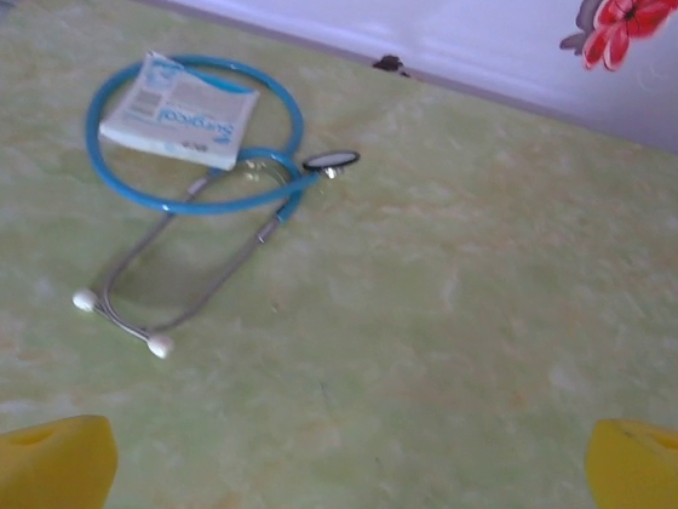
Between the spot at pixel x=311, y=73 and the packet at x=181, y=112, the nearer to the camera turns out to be the packet at x=181, y=112.
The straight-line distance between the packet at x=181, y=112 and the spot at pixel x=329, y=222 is 0.144 m.
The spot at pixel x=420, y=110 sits 0.469 m from the camera.
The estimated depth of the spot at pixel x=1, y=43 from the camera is 0.386 m.
